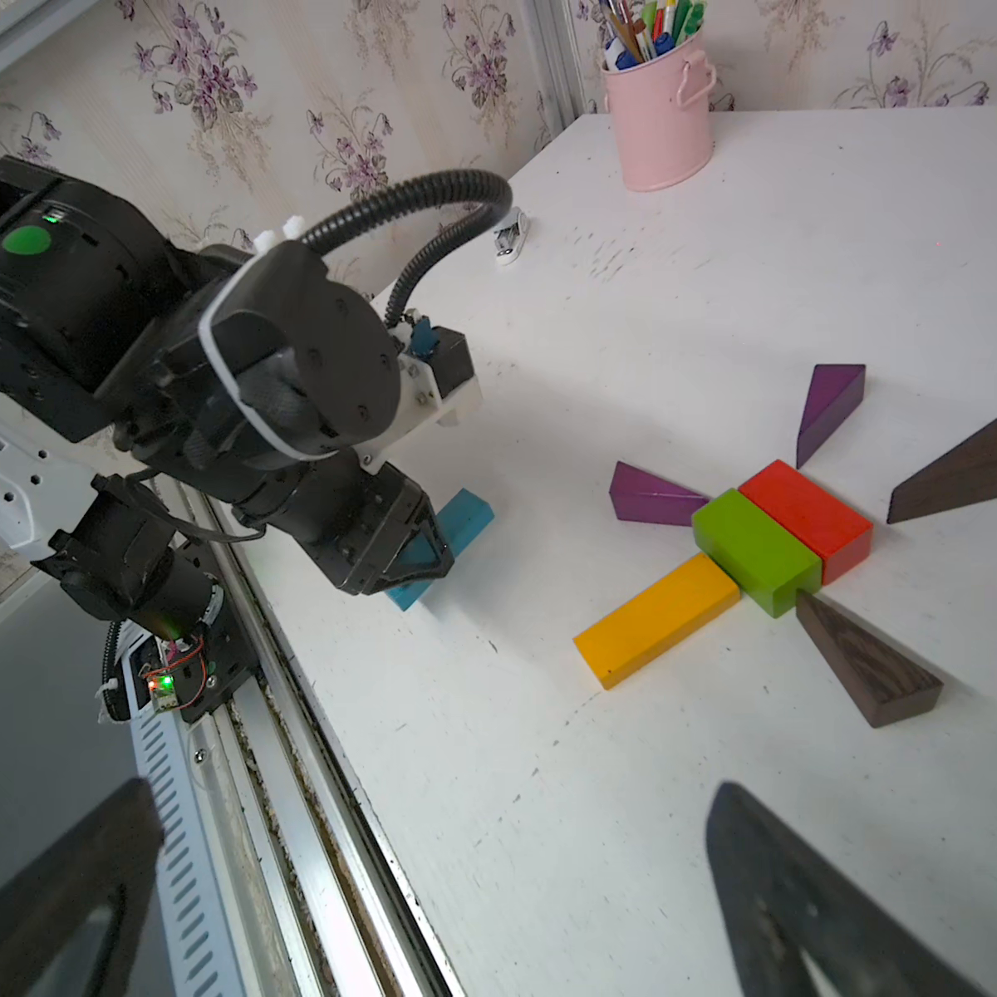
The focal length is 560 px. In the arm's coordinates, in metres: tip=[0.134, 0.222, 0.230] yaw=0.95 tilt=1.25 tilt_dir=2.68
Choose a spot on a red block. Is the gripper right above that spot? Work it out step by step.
Red block: pixel (807, 518)
Going straight down, the gripper lands at: (645, 964)
Gap right in the image: about 0.133 m
Gap up in the image: about 0.169 m
Image right, in the arm's axes = (cos(yaw), sin(yaw)) = (cos(0.95), sin(0.95)) = (0.582, 0.813)
Image up, in the arm's axes = (-sin(yaw), cos(yaw)) = (-0.813, 0.582)
Move = gap right * image right + gap up * image up = 0.133 * (0.582, 0.813) + 0.169 * (-0.813, 0.582) = (-0.060, 0.206) m
Target = tip + move = (0.134, 0.222) + (-0.060, 0.206) = (0.074, 0.428) m
Distance to move = sqrt((-0.060)^2 + 0.206^2) = 0.215 m
Lined up (within 0.02 m)? 0.215 >= 0.02, so no
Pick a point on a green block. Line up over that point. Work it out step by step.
Green block: pixel (753, 543)
Going straight down, the gripper lands at: (645, 964)
Gap right in the image: about 0.105 m
Gap up in the image: about 0.163 m
Image right, in the arm's axes = (cos(yaw), sin(yaw)) = (cos(0.95), sin(0.95)) = (0.582, 0.813)
Image up, in the arm's axes = (-sin(yaw), cos(yaw)) = (-0.813, 0.582)
Move = gap right * image right + gap up * image up = 0.105 * (0.582, 0.813) + 0.163 * (-0.813, 0.582) = (-0.071, 0.180) m
Target = tip + move = (0.134, 0.222) + (-0.071, 0.180) = (0.063, 0.402) m
Distance to move = sqrt((-0.071)^2 + 0.180^2) = 0.193 m
Already lined up (within 0.02 m)? 0.193 >= 0.02, so no
